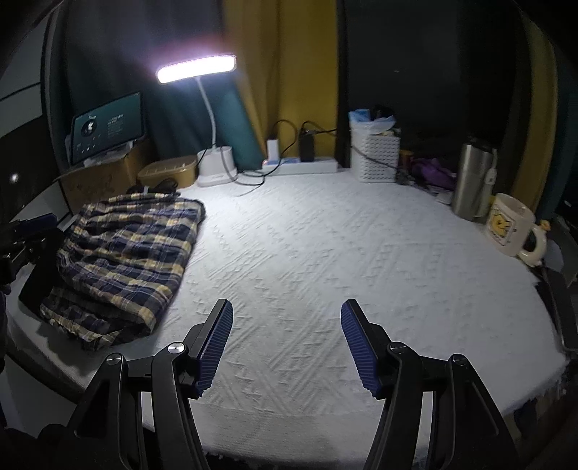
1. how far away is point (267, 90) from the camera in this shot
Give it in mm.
Depth: 423 mm.
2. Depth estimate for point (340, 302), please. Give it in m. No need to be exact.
It's 0.22 m away.
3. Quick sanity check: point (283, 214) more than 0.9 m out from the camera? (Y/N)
N
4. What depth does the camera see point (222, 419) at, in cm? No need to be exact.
13 cm or so.
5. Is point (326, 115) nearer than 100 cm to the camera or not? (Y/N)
Y
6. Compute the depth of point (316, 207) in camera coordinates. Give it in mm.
375 mm from the camera.
